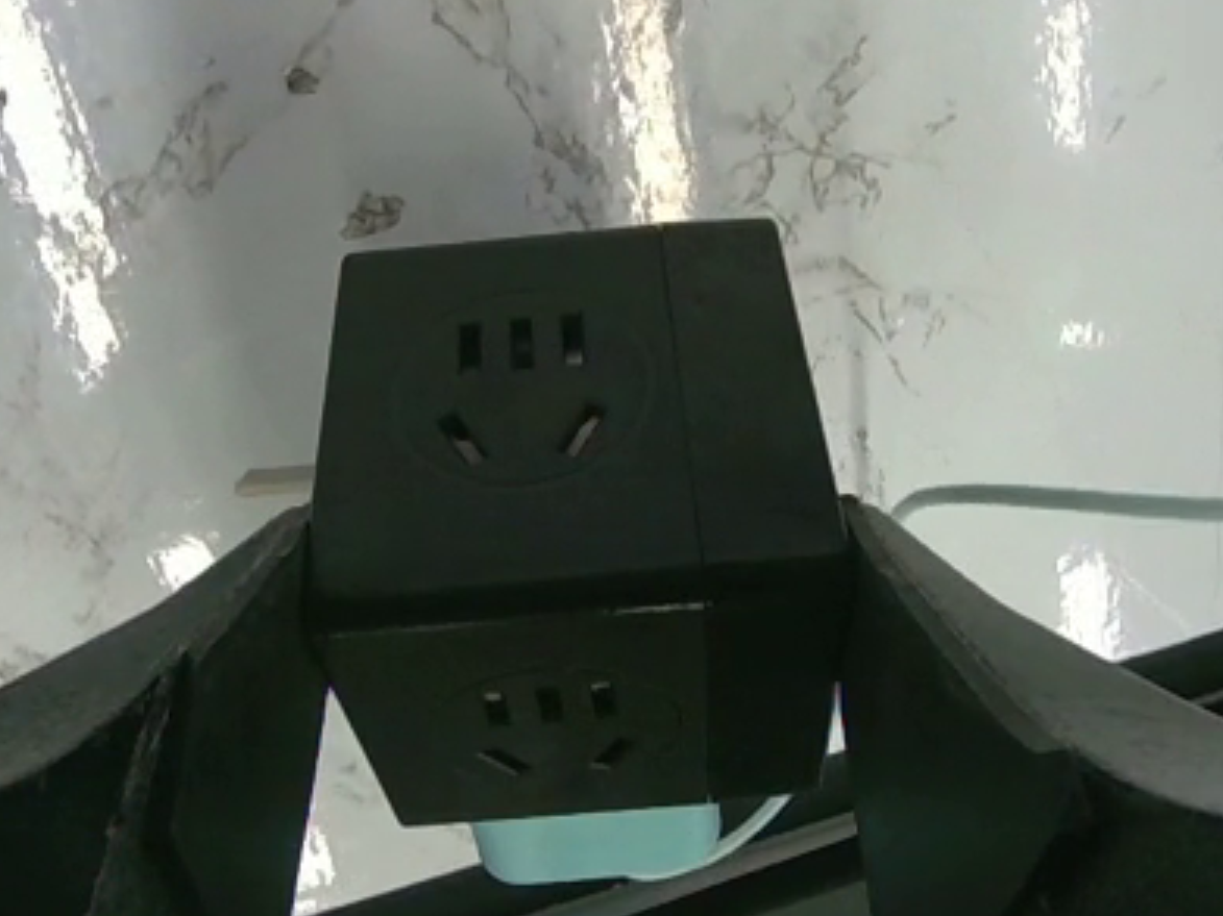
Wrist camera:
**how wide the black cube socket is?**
I'd estimate 5.6 cm.

